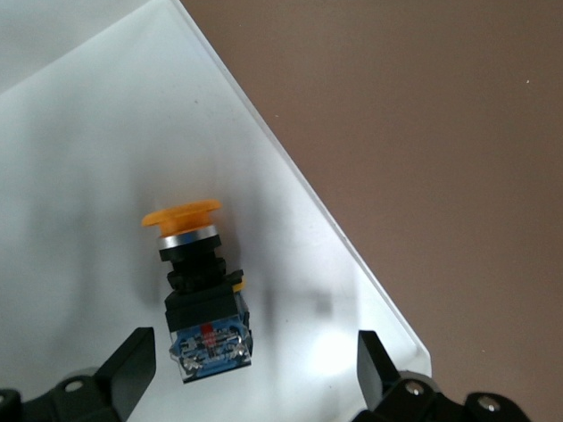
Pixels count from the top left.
measured distance the button at [198, 286] to the surface at [195, 393] (mm)	71
more distant of the button at [198, 286] / the surface at [243, 199]	surface at [243, 199]
camera depth of the surface at [195, 393] (mm)	190
the surface at [3, 191] z-depth (mm)	189
